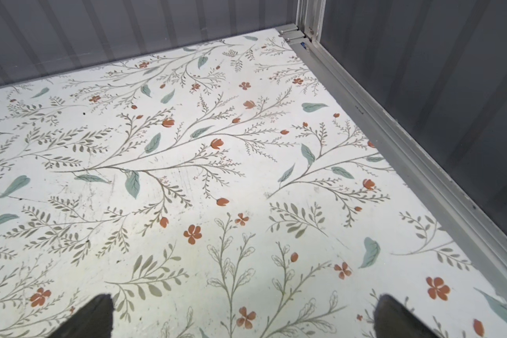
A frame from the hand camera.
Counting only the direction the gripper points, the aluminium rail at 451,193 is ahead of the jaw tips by 172mm.
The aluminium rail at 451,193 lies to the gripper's right.
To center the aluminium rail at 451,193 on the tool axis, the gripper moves 226mm to the right and 72mm down.
